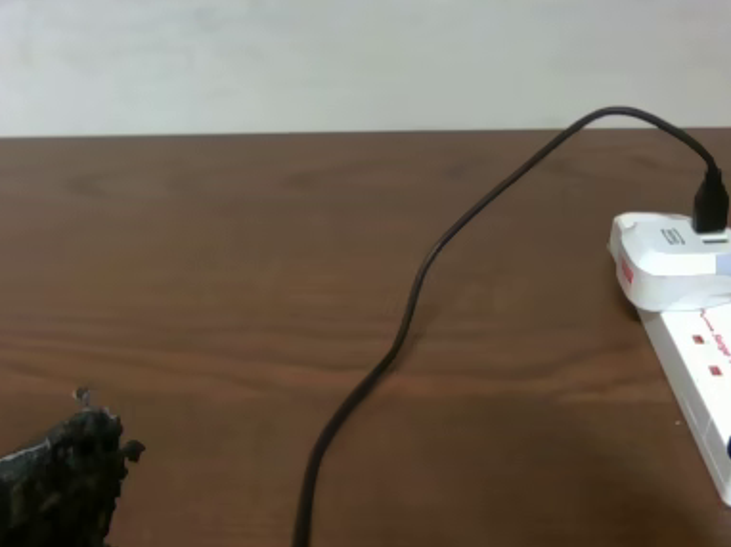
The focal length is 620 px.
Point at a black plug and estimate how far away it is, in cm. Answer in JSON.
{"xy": [710, 207], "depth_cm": 32.8}
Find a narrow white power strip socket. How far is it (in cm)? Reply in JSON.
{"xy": [720, 337], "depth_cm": 31.3}
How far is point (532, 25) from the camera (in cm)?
55.7
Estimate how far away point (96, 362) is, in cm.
35.1
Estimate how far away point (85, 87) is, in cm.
61.0
